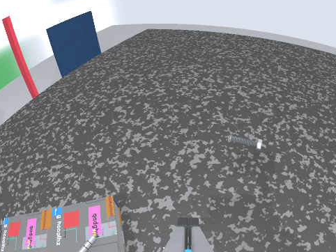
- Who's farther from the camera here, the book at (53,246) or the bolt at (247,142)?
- The bolt
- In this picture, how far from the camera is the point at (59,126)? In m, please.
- 0.469 m
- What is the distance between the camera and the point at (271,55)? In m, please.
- 0.647 m
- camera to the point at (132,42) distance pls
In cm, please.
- 87.8 cm
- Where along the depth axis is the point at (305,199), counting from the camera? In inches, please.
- 10.0 in
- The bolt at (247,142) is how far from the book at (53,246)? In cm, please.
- 32.4 cm
